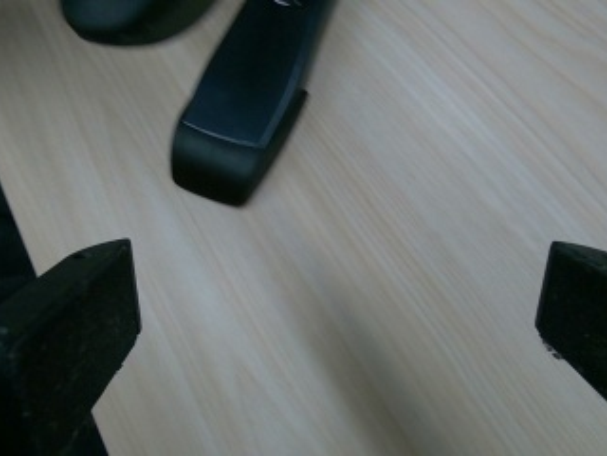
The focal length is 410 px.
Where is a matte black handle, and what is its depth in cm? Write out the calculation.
Pixel: (241, 113)
Endpoints: (207, 68), (296, 114)
Apparent size = sqrt((296 - 207)^2 + (114 - 68)^2) = 100 px
Actual size ≈ 4.7 cm
Distance = focal length * actual size / apparent size = 410 * 4.7 / 100 = 19.3 cm
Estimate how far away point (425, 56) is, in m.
0.193
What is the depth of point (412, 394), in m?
0.157
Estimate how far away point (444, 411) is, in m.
0.154
